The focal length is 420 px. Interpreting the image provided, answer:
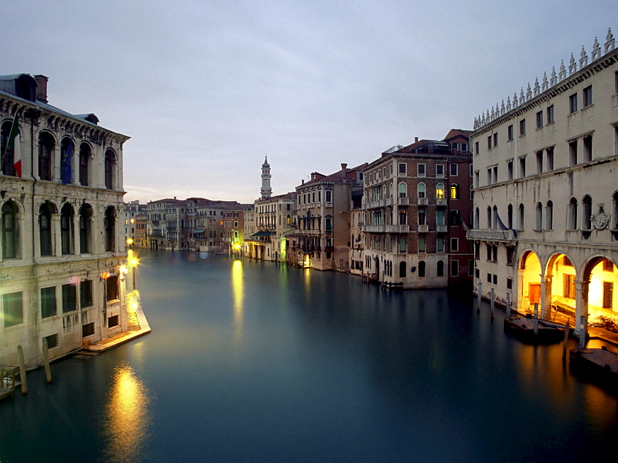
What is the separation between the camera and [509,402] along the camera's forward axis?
553 inches

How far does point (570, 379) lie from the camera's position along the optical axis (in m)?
15.9

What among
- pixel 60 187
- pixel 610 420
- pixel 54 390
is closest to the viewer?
pixel 610 420

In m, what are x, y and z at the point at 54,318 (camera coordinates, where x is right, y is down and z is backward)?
(-10.56, 3.63, -17.61)

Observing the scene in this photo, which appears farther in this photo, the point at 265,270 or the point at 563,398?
the point at 265,270

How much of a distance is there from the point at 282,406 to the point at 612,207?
54.4ft

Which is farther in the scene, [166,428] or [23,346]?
[23,346]

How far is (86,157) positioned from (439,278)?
3106cm

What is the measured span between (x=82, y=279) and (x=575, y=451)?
19.5m

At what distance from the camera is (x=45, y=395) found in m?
14.7

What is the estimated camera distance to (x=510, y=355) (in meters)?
19.0

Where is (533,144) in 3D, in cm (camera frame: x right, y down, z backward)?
(1368, -529, -2505)

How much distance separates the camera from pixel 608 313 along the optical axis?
917 inches

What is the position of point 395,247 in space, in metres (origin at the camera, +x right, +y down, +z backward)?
(8.18, 1.50, -38.97)

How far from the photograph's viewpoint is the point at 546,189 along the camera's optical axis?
2358 centimetres

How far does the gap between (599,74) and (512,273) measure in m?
13.2

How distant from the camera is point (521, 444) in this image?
11433 millimetres

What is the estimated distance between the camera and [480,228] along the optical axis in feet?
106

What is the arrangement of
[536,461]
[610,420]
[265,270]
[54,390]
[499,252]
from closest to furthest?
[536,461] < [610,420] < [54,390] < [499,252] < [265,270]

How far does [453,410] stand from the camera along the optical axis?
535 inches

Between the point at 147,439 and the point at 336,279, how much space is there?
36468mm

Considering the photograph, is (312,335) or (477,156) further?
(477,156)

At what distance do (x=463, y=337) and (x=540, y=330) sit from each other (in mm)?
3897
